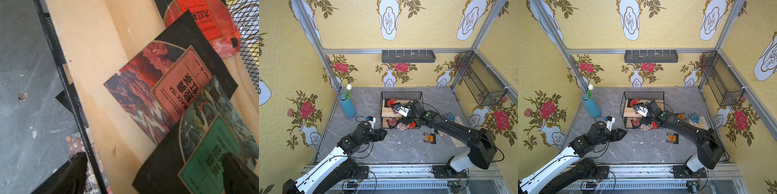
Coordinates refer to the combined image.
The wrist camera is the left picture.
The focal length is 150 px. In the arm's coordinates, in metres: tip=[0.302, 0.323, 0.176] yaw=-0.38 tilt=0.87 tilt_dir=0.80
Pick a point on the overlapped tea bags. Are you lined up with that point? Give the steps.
Overlapped tea bags: pixel (167, 89)
Going straight down, the gripper lands at: (152, 161)
Error right in the picture: about 0.008 m
Error up in the picture: about 0.043 m
Picture right, in the arm's axes = (cos(yaw), sin(yaw)) = (cos(-0.38), sin(-0.38)) = (0.929, -0.371)
Picture up, in the arm's axes = (-sin(yaw), cos(yaw)) = (0.371, 0.929)
Move = error right * picture right + error up * picture up = 0.008 * (0.929, -0.371) + 0.043 * (0.371, 0.929) = (0.023, 0.037) m
New position = tip + move = (0.302, 0.323) + (0.023, 0.037) = (0.325, 0.360) m
Length of the move = sqrt(0.023^2 + 0.037^2) = 0.044 m
Lined up (within 0.02 m)? 0.044 >= 0.02, so no
